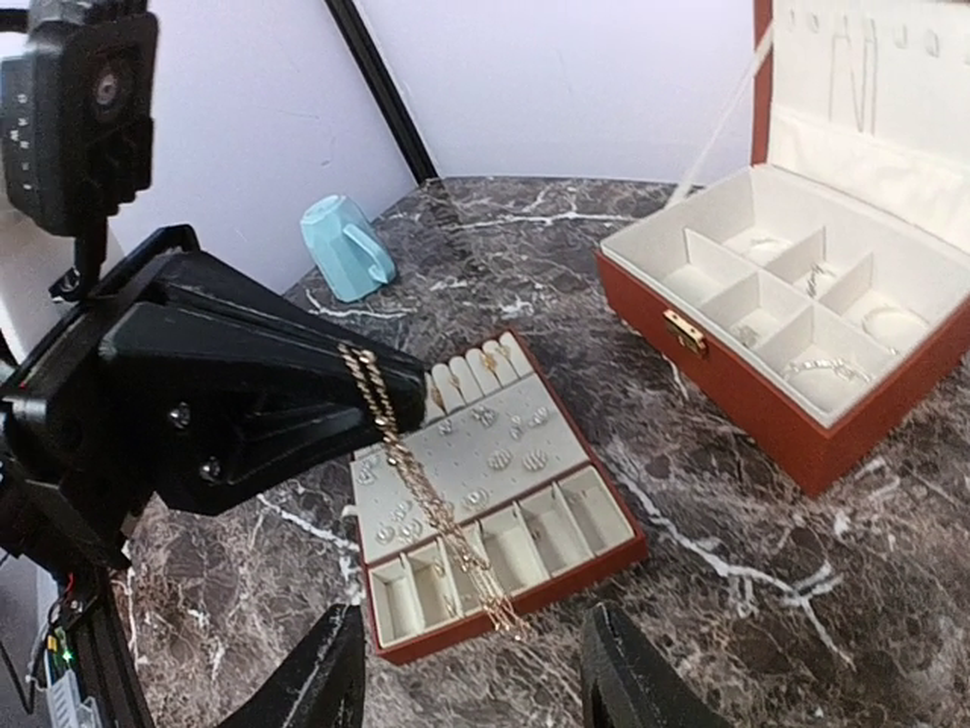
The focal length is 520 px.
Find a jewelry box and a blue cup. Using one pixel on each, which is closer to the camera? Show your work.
Jewelry box: pixel (760, 319), depth: about 33.4 cm
Blue cup: pixel (349, 254), depth: about 56.8 cm
Comparison: 33.4 < 56.8
Answer: jewelry box
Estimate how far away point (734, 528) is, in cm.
24.6
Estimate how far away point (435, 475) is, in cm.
32.6
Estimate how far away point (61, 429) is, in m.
0.09
